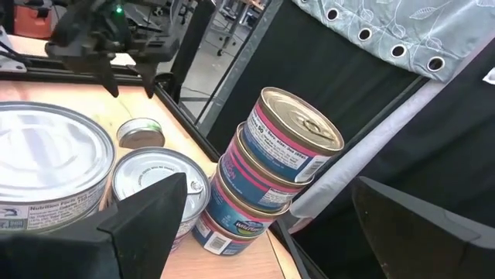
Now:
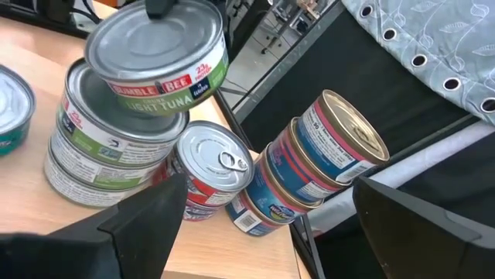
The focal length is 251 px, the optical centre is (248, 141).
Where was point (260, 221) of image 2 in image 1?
[230, 240]
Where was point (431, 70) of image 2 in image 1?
[377, 41]
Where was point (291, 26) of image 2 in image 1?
[241, 23]
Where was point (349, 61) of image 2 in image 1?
[301, 47]
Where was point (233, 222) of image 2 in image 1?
[203, 247]
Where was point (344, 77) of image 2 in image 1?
[300, 63]
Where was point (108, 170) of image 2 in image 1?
hidden
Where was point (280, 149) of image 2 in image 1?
[231, 161]
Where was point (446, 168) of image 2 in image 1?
[411, 130]
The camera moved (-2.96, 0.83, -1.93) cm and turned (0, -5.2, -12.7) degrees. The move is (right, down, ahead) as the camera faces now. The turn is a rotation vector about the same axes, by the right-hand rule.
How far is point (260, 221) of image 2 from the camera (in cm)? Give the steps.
Match in image 1: (230, 240)
Lens distortion: small
Without the rotation = (230, 240) rotated by (0, 5.2, 12.7) degrees = (231, 236)
Disparity in x = 231 - 260 = -29 px
Pixels from centre = 231 - 248 = -17 px
Depth = (focal length * move right - pixels from centre * move ahead) / disparity = (251 * (-2.96) - (-17) * (-1.93)) / (-29) = (-742.96 - 32.81) / (-29) = -775.77 / (-29) = 26.8 cm
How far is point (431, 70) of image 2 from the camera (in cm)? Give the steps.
Match in image 1: (377, 41)
Lens distortion: small
Without the rotation = (377, 41) rotated by (0, 5.2, 12.7) degrees = (428, 70)
Disparity in x = 428 - 431 = -3 px, too small to triangulate
Depth by eye ≈ 101.6 cm
